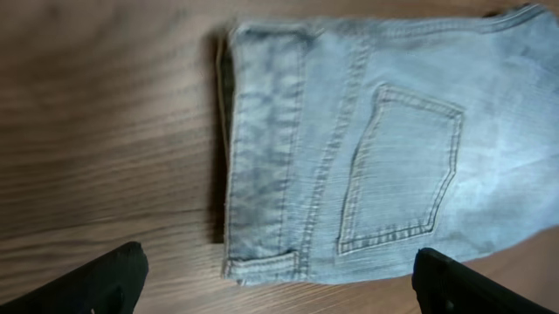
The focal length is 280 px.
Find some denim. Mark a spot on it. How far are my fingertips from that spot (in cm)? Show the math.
Where the fingertips would meet: pixel (277, 258), depth ≈ 9.5 cm
Denim: pixel (393, 133), depth ≈ 23.7 cm
Forward = object depth − fingertip depth = 23.7 − 9.5 = 14.2 cm
Right of the fingertips ≈ 9.5 cm
Down from the fingertips ≈ -5.4 cm
Straight-line distance = √(forward² + right² + down²) = √(14.2² + 9.5² + (-5.4)²) = 17.9 cm
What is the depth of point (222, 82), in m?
0.18
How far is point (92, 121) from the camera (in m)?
0.16
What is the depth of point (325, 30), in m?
0.19
